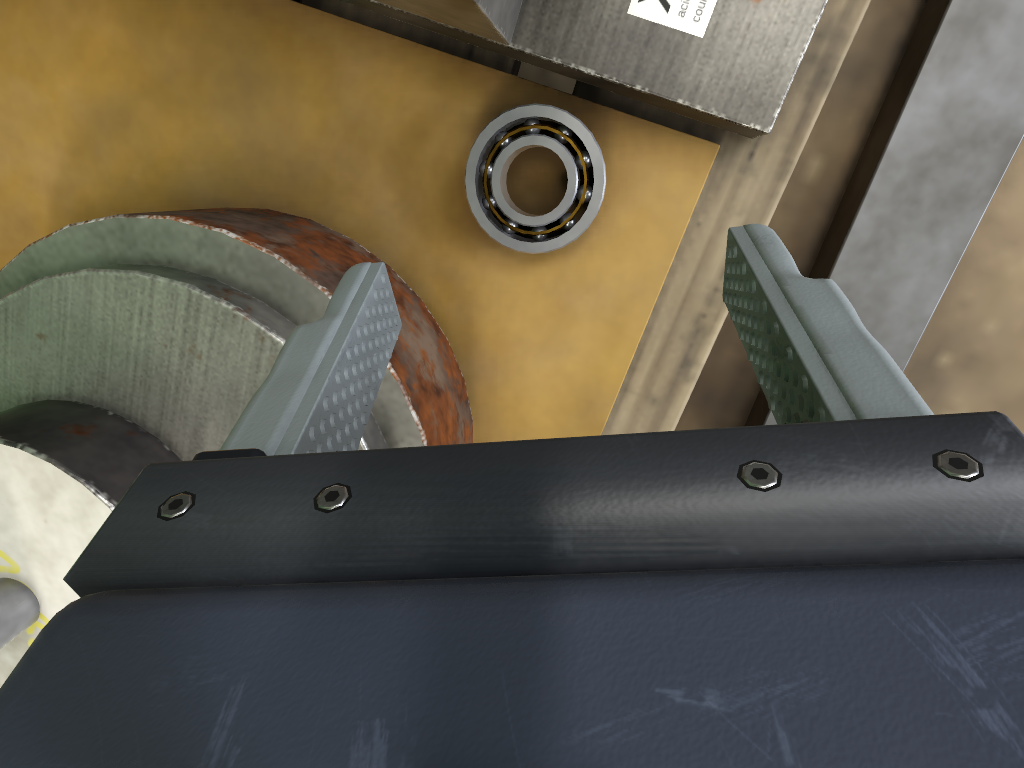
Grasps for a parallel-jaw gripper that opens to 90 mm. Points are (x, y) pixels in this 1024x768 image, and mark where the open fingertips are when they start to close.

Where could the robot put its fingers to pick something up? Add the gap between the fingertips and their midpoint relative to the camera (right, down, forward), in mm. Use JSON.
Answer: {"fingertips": [[533, 266], [540, 85]], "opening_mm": 90, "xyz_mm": [13, -107, 324]}

